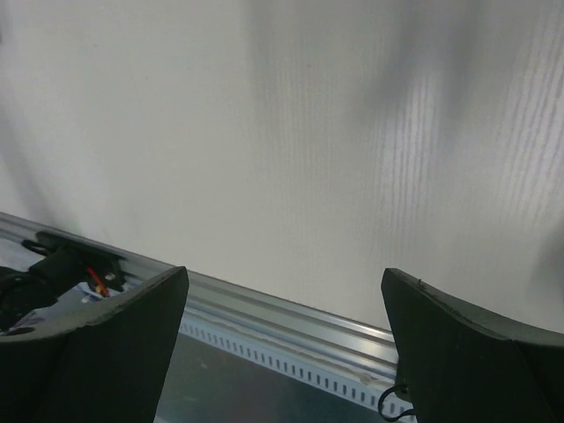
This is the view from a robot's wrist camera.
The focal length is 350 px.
As for the surface at <115, 123> and the surface at <415, 59>, the farther away is the surface at <115, 123>.
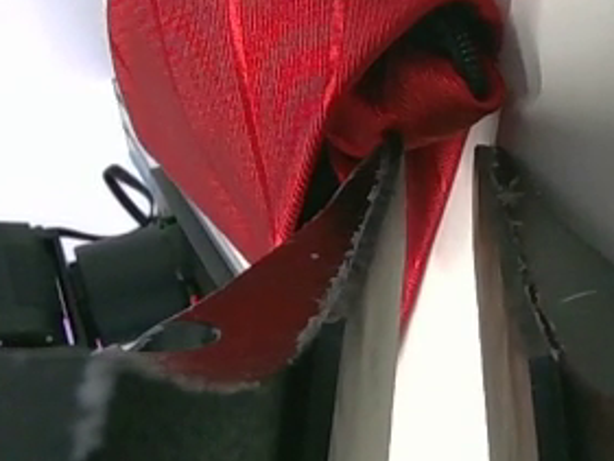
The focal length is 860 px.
As for the surface at <228, 311> and the surface at <462, 352>, the farther away is the surface at <462, 352>.
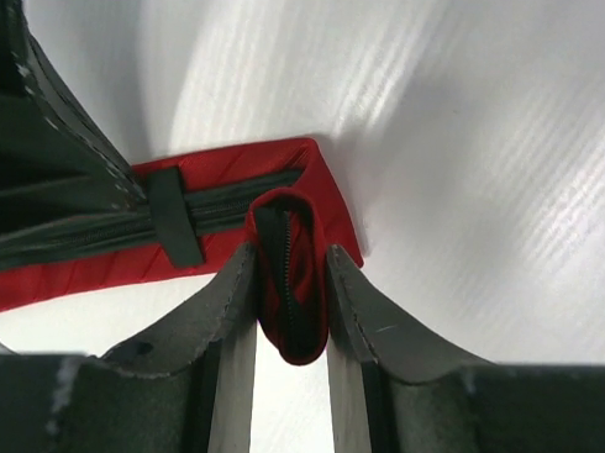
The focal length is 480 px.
As for the surface at <585, 191> and the surface at <194, 16>, the farther away is the surface at <194, 16>.
